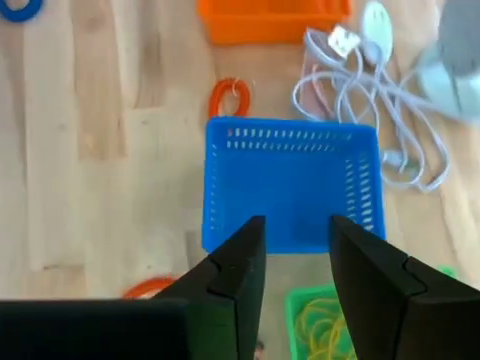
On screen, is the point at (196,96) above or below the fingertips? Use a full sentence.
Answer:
In the picture, the point at (196,96) is above the fingertips.
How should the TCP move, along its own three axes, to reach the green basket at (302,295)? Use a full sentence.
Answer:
Shift 1.2 centimetres to the right, 12.2 centimetres down and 11.5 centimetres forward.
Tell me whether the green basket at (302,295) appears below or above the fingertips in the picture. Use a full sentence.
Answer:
The green basket at (302,295) appears below the fingertips in the picture.
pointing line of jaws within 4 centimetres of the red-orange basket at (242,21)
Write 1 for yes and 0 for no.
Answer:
0
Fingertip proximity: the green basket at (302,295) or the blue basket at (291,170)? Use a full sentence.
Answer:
Between the green basket at (302,295) and the blue basket at (291,170), my fingertips are closest to the green basket.
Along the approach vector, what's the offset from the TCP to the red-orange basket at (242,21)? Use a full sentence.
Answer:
The forward distance from the fingertips along the gripper's axis to the red-orange basket at (242,21) is 25.4 centimetres.
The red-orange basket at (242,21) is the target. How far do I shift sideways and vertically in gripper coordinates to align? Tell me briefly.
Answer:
Go 4.1 centimetres to the left and 8.8 centimetres up.
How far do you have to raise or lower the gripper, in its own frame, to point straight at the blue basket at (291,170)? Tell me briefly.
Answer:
Move 5.3 centimetres down.
